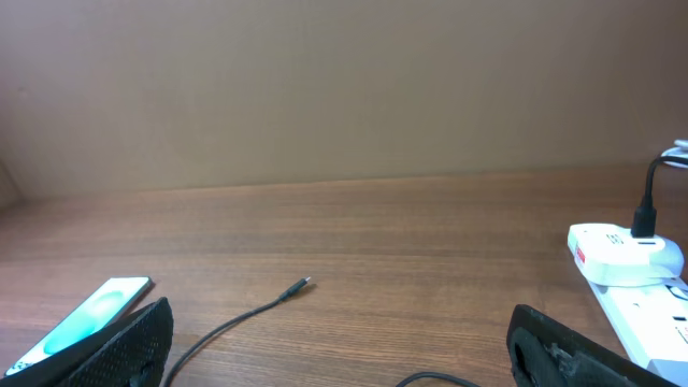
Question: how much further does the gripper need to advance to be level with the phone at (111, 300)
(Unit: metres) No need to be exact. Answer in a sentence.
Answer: Moving straight along its axis, the tool tip reaches the level of the phone at (111, 300) after 0.25 metres.

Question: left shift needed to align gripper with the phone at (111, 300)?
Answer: Yes.

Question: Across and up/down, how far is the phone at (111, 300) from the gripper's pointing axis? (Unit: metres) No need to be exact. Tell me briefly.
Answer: You'd move 0.28 metres to the left and 0.22 metres down.

